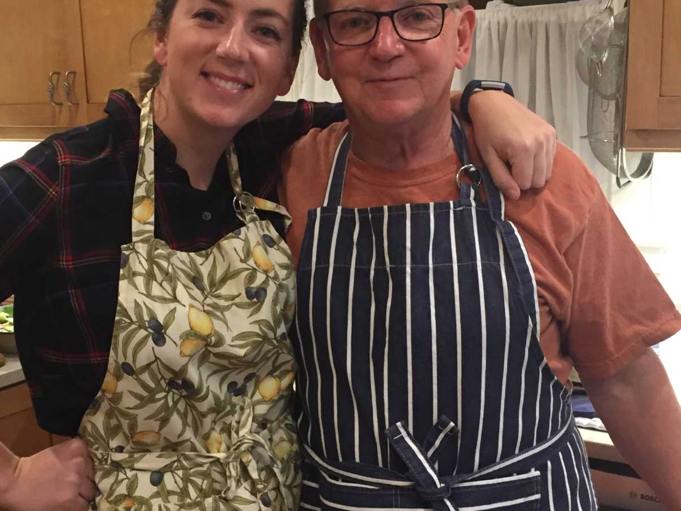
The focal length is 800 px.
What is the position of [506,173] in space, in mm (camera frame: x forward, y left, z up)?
(1021, -212, 105)

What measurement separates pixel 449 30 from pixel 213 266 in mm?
431

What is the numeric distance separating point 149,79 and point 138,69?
1.18 m

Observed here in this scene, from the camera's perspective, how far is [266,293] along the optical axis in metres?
1.02

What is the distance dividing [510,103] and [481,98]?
0.04 metres

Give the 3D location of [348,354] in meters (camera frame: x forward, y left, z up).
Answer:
(1.01, -0.01, -0.13)

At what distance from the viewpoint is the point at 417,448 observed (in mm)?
968

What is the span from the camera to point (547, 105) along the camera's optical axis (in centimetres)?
211

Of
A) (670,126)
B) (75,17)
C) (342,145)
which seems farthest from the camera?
(75,17)

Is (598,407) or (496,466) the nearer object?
(496,466)

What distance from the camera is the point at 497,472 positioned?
986 millimetres

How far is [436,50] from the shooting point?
1.00 meters

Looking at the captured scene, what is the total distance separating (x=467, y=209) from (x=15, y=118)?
1987 millimetres

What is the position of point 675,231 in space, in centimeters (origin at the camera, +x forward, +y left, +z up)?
(202, -85, 6)

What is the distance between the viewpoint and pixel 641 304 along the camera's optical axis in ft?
3.44

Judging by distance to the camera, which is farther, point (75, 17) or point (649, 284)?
point (75, 17)

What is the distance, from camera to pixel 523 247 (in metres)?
1.01

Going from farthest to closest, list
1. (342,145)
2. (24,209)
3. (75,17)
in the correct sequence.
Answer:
(75,17)
(342,145)
(24,209)

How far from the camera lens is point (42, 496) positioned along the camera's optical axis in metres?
1.02

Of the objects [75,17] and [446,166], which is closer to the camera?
[446,166]

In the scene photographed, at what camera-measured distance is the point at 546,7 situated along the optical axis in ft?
6.78

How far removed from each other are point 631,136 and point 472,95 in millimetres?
606

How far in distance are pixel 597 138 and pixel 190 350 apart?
48.8 inches
